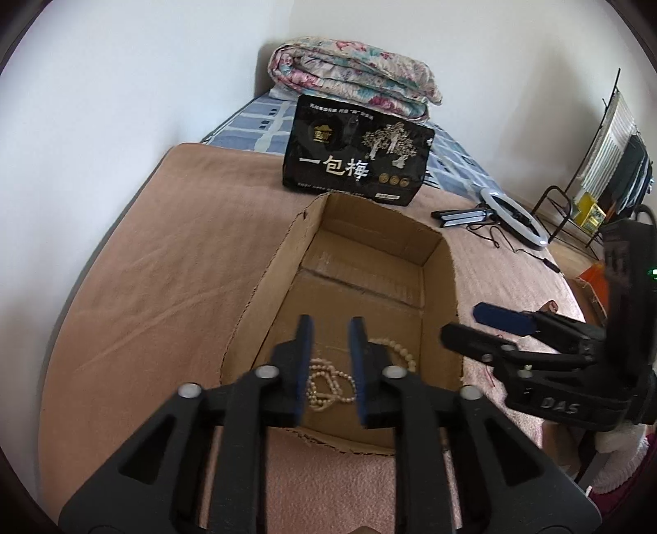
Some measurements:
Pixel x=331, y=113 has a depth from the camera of 32.3 cm.
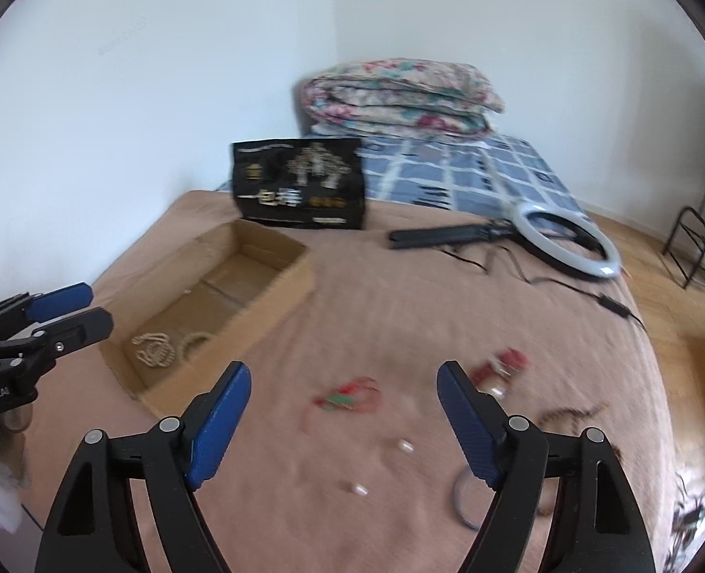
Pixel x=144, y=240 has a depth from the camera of 49.0 cm.
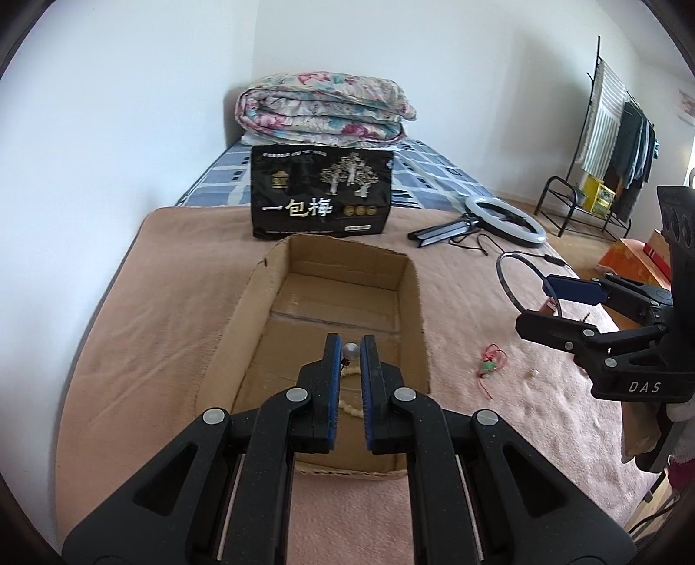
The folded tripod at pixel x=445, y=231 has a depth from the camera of 49.3 cm.
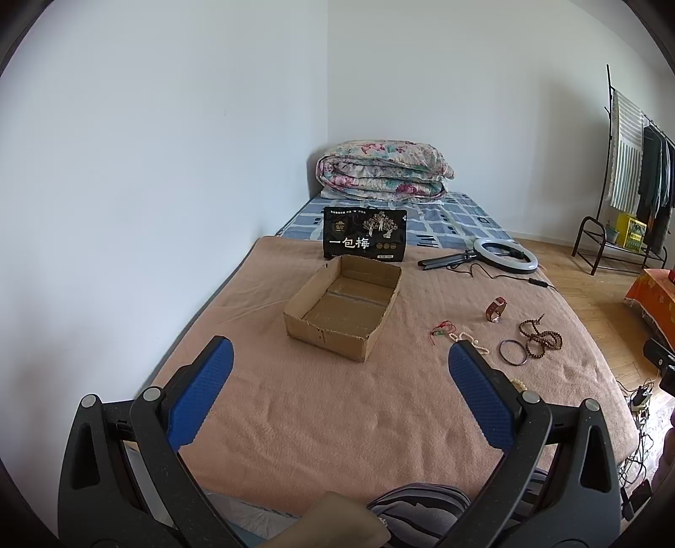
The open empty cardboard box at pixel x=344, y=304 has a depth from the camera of 56.3 cm.
